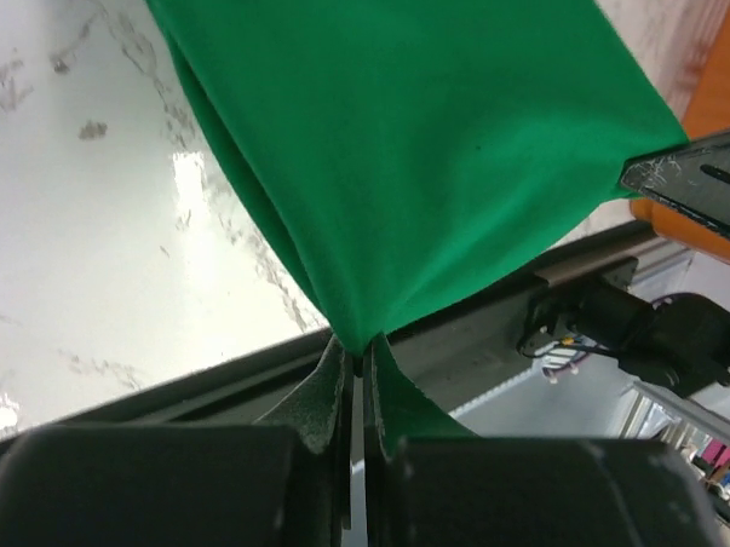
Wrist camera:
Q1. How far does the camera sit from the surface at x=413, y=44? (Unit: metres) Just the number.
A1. 0.210

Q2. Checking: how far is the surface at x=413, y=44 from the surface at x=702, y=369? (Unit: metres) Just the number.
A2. 0.381

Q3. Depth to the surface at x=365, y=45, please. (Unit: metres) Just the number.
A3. 0.201

